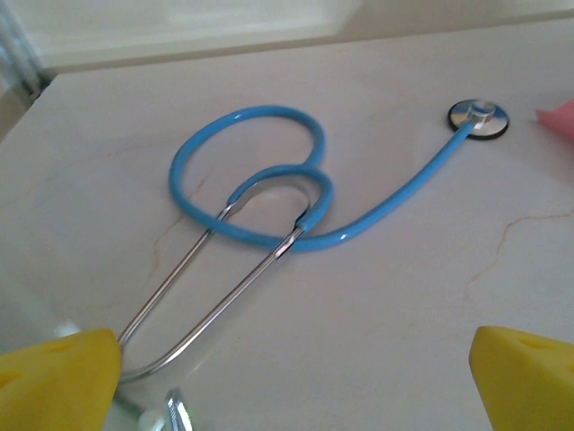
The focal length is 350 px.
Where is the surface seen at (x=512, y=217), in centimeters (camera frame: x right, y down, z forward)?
(14.1, 0.2, 21.9)

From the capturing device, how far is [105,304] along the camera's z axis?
201 millimetres

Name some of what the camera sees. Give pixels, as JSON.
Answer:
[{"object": "paper plane", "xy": [562, 121]}]

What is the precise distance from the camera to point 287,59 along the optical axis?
395 millimetres

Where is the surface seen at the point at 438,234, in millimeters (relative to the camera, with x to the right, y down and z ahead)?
(92, 12, 215)

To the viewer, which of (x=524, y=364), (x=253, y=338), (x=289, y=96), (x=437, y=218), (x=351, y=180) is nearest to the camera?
(x=524, y=364)

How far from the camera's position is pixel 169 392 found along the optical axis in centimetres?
16.6

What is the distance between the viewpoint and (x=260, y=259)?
0.212 meters

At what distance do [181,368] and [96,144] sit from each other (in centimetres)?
23.1

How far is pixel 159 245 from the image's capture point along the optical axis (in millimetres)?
227

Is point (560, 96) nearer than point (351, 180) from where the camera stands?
No

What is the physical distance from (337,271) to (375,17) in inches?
14.41

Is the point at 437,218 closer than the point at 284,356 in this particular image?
No

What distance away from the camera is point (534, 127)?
276 millimetres

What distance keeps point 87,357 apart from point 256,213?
162mm

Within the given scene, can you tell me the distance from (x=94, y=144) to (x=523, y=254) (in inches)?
13.39

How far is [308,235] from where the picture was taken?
22.2cm

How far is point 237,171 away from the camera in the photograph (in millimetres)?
270
